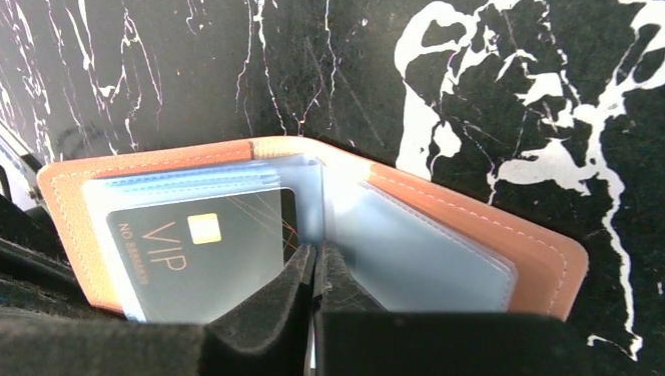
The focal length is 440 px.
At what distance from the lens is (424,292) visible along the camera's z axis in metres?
0.12

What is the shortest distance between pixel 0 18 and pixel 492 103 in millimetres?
365

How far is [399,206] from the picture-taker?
0.12 metres

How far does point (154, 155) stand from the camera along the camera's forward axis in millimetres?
132

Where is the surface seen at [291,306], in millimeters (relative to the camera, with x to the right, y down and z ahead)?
(-8, 24, 88)

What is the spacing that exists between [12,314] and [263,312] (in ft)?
0.34

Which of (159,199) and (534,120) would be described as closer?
(534,120)

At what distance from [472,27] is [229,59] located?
89 millimetres

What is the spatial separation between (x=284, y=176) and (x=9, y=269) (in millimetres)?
104

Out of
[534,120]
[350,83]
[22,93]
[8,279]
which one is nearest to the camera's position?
[534,120]

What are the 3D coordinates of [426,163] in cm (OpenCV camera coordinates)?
(2.4, -0.6, 11.2)

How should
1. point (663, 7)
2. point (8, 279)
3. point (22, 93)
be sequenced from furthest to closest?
1. point (22, 93)
2. point (8, 279)
3. point (663, 7)

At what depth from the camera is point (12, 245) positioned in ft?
0.48

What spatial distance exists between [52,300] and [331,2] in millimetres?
131

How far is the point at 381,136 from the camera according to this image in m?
0.12

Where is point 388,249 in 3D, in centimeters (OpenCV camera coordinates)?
(1.6, 1.8, 12.4)

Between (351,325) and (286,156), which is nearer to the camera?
(351,325)

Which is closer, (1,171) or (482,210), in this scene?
(482,210)

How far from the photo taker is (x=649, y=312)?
0.09 m

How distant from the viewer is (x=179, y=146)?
20.2cm

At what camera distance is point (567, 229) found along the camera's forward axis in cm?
9.4

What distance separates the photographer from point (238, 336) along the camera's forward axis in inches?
2.81

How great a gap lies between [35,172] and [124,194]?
37.1 centimetres
